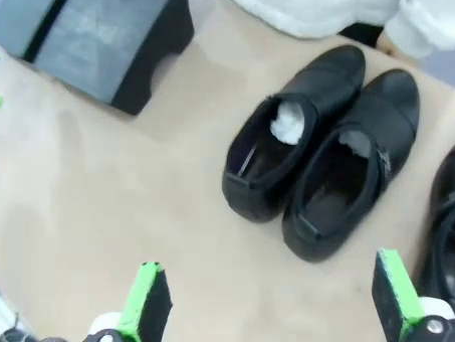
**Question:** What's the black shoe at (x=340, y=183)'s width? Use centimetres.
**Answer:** 7.7 centimetres

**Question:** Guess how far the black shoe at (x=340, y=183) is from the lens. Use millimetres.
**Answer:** 403 millimetres

